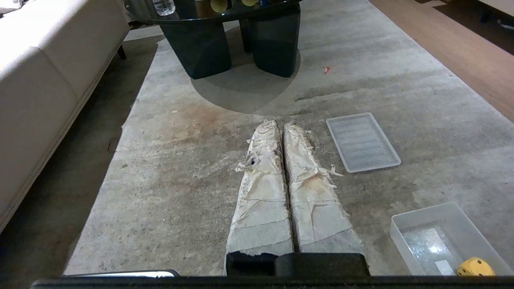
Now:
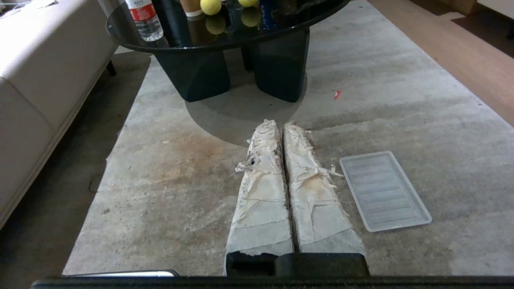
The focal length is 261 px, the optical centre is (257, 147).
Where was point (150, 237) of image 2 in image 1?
[164, 183]
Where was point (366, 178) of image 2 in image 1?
[349, 134]
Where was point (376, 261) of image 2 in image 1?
[354, 194]
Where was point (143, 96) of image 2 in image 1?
[152, 75]
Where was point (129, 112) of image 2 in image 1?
[140, 88]
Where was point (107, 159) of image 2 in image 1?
[122, 126]
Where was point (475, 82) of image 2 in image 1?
[448, 58]
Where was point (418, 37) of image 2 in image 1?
[402, 21]
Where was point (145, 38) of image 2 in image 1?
[160, 13]
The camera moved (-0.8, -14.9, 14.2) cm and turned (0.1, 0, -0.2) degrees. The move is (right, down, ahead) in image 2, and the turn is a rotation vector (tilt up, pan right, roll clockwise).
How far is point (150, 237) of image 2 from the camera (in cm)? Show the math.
Match in image 1: (164, 183)
Lens distortion: small
Without the rotation = (164, 183) rotated by (-0.1, 0, 0.2) degrees = (164, 183)
Parallax in y = 183 - 237 = -54 px
Pixels from centre = 183 - 147 = 36 px
Depth = (focal length * move down - pixels from centre * move ahead) / parallax = (261 * (-14.9) - 36 * 14.2) / (-54) = (-3888.9 - 511.2) / (-54) = -4400.1 / (-54) = 81.5 cm
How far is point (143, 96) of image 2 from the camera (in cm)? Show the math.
Match in image 1: (152, 75)
Lens distortion: small
Without the rotation = (152, 75) rotated by (-0.1, 0, 0.2) degrees = (152, 75)
Parallax in y = 75 - 96 = -21 px
Pixels from centre = 75 - 147 = -72 px
Depth = (focal length * move down - pixels from centre * move ahead) / parallax = (261 * (-14.9) - (-72) * 14.2) / (-21) = (-3888.9 - (-1022.4)) / (-21) = -2866.5 / (-21) = 136.5 cm
